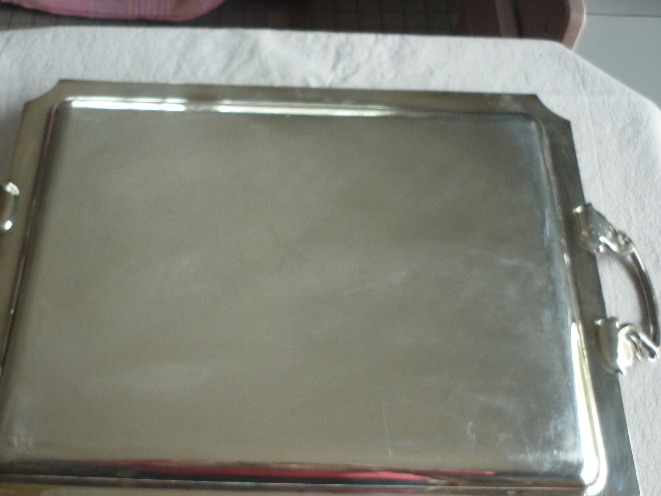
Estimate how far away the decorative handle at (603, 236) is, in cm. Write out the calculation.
Edges: (590, 205), (623, 374)
True span ~ 13.5 cm
Apparent span = sqrt((623 - 590)**2 + (374 - 205)**2) = 172 px
Focal length ~ 780 px
Depth = focal length * true span / apparent span = 780 * 13.5 / 172 = 61.2 cm
